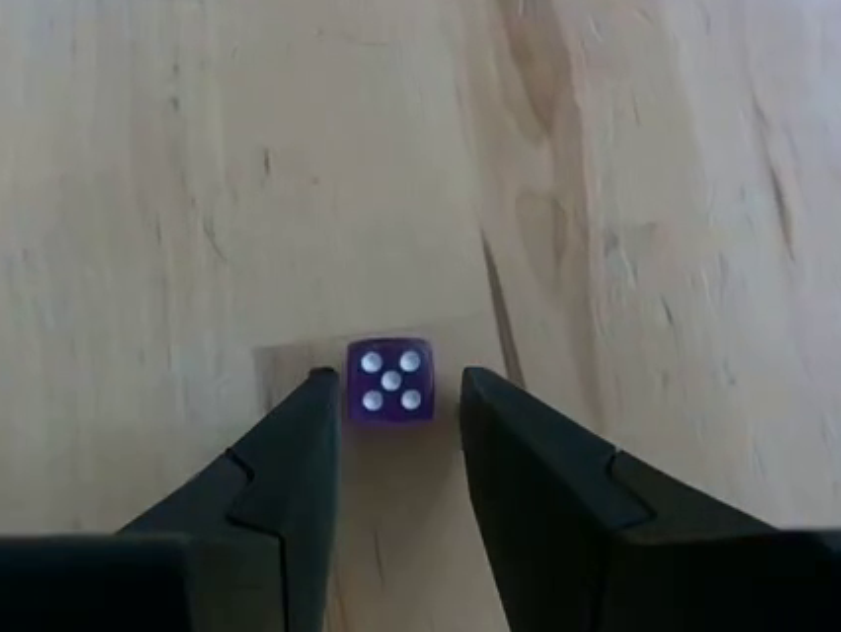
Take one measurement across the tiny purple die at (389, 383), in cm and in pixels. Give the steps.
Actual span ~ 1.4 cm
Edge pixels: (389, 338), (389, 423)
Span in the image = 423 - 338 = 85 px
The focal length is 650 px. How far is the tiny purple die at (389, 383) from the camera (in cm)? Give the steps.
Distance from the camera = focal length * actual span / span in the image = 650 * 1.4 / 85 = 10.7 cm
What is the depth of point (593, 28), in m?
0.126
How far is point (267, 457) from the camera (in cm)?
7.3
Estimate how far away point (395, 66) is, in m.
0.125
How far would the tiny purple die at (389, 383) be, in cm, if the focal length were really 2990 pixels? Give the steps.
Distance from the camera = focal length * actual span / span in the image = 2990 * 1.4 / 85 = 49.2 cm
